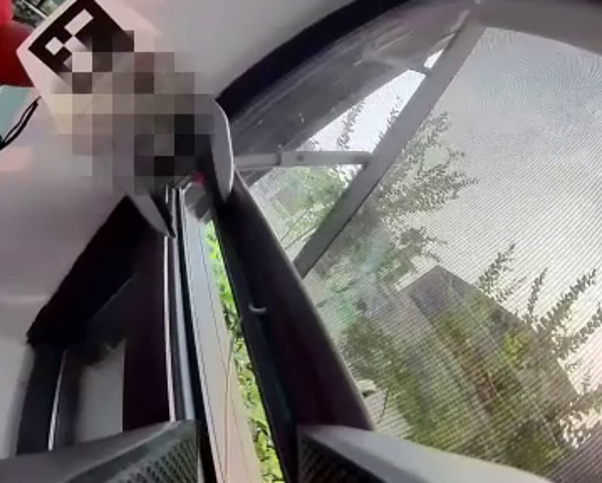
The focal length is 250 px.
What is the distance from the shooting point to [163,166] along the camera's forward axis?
0.192 m

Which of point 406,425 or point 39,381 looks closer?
point 406,425

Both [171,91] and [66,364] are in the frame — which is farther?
[66,364]

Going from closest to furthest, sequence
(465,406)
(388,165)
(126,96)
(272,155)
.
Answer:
(126,96), (465,406), (272,155), (388,165)

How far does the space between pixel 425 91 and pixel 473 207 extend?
0.830ft

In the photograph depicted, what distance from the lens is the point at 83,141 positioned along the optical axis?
0.481 ft

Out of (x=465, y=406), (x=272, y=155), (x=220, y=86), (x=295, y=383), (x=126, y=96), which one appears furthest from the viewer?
(x=272, y=155)

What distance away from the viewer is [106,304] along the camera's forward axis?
0.495m

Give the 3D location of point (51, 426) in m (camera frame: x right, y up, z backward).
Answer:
(-0.613, -0.440, -0.331)

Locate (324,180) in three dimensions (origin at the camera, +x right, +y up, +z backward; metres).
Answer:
(0.050, 0.126, -0.545)

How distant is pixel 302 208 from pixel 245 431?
0.448 m

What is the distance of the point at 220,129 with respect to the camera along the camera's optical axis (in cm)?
20.2

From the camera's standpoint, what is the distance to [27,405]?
32.6 cm

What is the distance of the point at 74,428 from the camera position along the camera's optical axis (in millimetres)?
372

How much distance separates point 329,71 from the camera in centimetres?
40.7

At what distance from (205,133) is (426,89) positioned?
48.5 centimetres

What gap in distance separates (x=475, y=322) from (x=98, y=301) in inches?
29.89

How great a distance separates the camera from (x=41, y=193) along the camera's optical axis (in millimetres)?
320

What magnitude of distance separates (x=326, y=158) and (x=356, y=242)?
0.181 m

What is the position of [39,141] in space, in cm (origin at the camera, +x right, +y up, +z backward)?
(-40.2, 19.3, -28.2)

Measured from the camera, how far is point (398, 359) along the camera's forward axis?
0.406m

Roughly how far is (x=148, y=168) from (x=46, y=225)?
39.5 centimetres

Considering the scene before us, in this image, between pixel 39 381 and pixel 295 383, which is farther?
pixel 39 381
